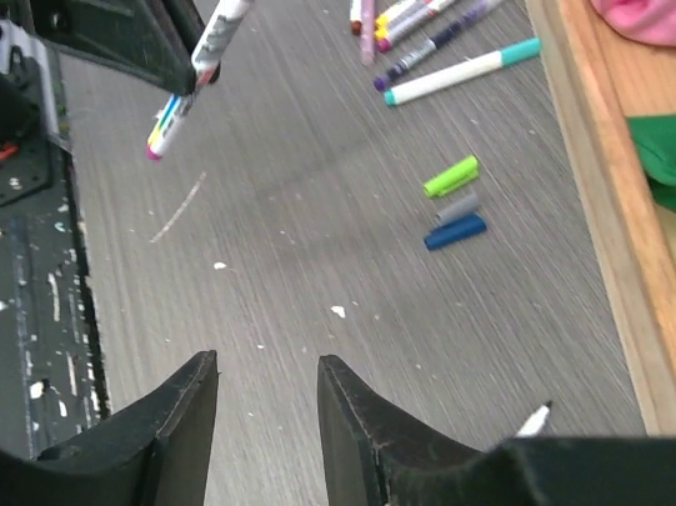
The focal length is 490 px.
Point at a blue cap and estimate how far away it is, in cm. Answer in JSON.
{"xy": [455, 233], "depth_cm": 34.1}
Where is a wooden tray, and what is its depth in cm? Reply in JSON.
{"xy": [592, 186], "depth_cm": 31.2}
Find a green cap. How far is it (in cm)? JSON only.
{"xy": [451, 175], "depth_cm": 35.7}
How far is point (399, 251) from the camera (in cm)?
35.8
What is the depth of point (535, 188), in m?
0.346
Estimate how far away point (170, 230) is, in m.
0.426
